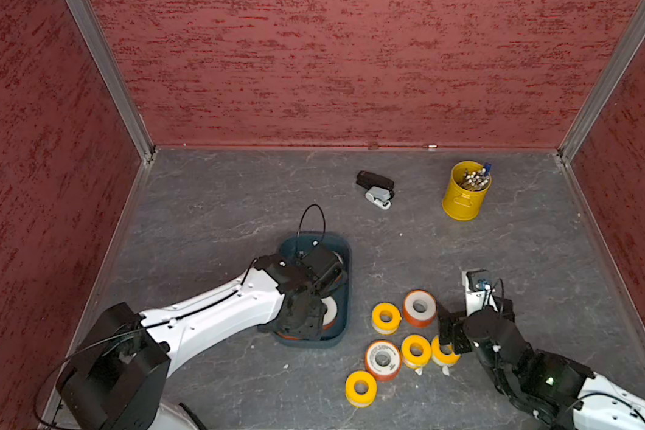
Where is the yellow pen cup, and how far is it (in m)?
(470, 182), 0.942 m
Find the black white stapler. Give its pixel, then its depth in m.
(379, 192), 1.102 m
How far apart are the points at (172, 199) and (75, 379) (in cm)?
71.1
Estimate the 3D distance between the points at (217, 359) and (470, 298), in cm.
50.0
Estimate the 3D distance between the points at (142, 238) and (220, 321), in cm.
63.3
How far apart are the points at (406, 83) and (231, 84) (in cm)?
43.7
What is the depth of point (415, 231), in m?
1.070
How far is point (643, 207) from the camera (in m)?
0.972
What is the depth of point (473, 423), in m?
0.803
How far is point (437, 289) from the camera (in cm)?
96.8
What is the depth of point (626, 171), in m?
1.030
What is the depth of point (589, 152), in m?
1.177
